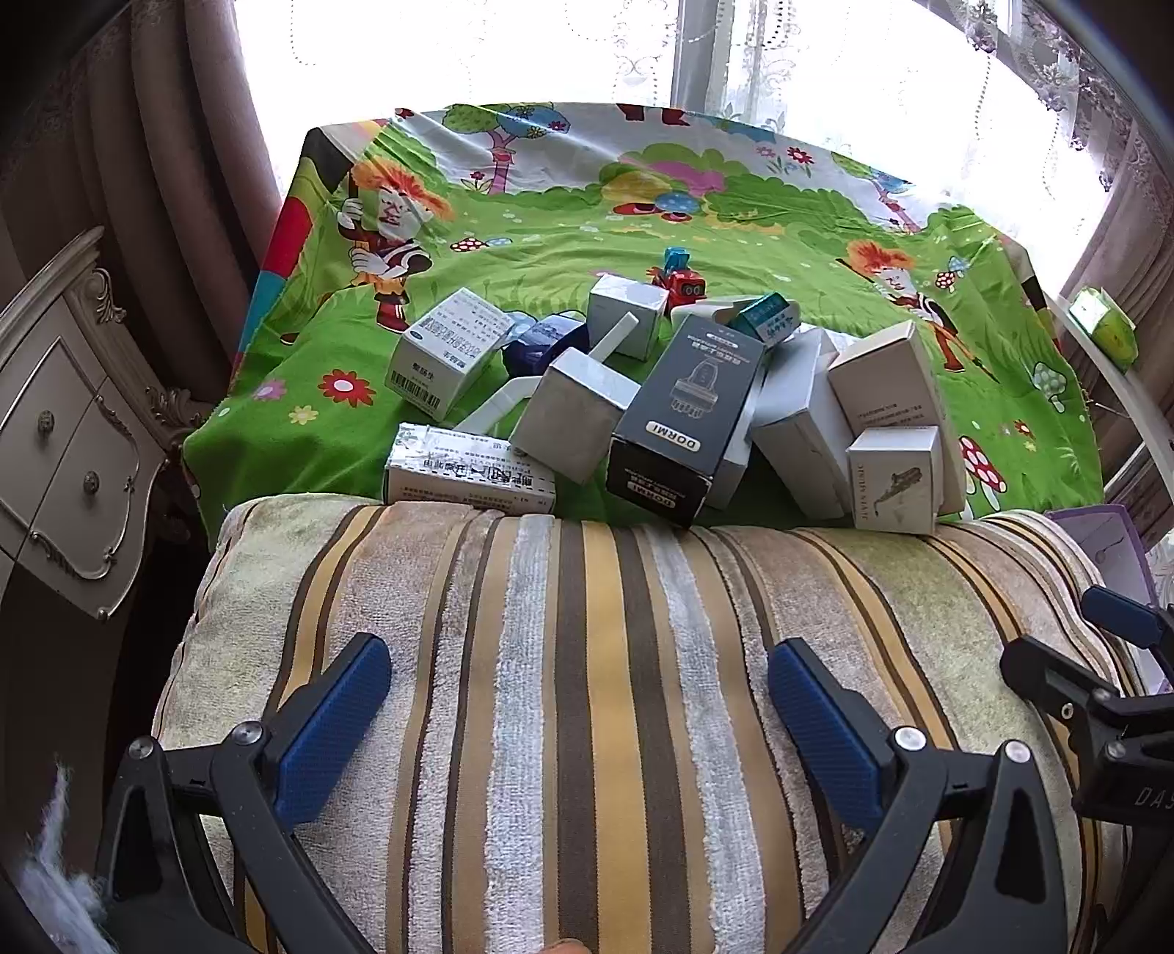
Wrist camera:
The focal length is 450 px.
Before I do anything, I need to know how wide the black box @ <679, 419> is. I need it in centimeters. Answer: Approximately 3.8 centimeters.
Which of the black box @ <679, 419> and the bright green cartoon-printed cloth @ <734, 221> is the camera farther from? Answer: My answer is the bright green cartoon-printed cloth.
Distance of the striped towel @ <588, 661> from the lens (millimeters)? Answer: Estimated at 105 millimeters.
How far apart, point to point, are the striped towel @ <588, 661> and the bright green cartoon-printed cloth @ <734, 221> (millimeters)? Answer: Around 558 millimeters.
